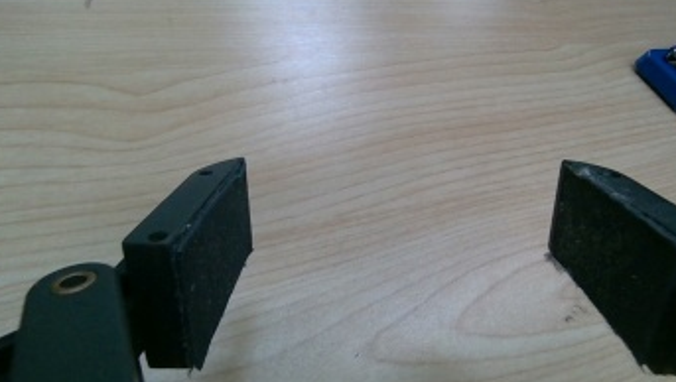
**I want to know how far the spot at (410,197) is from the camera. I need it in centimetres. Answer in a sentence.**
Measured from the camera, the spot at (410,197) is 15.3 cm away.

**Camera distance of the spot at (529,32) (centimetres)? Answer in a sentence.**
The distance from the camera to the spot at (529,32) comes out to 24.2 cm.

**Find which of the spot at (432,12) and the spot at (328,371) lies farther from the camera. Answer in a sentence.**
Of the spot at (432,12) and the spot at (328,371), the one with the larger depth is the spot at (432,12).

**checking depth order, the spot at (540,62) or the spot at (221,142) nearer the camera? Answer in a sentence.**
In the depth comparison of the spot at (540,62) and the spot at (221,142), the closer one is the spot at (221,142).

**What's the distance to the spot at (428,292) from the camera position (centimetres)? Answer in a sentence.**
The depth of the spot at (428,292) is 13.1 cm.

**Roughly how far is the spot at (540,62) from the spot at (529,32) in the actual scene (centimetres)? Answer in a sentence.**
Measured in 3D, the distance from the spot at (540,62) to the spot at (529,32) is 3.0 cm.

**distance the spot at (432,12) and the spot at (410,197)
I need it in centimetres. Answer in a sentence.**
The distance from the spot at (432,12) to the spot at (410,197) is 13.9 cm.

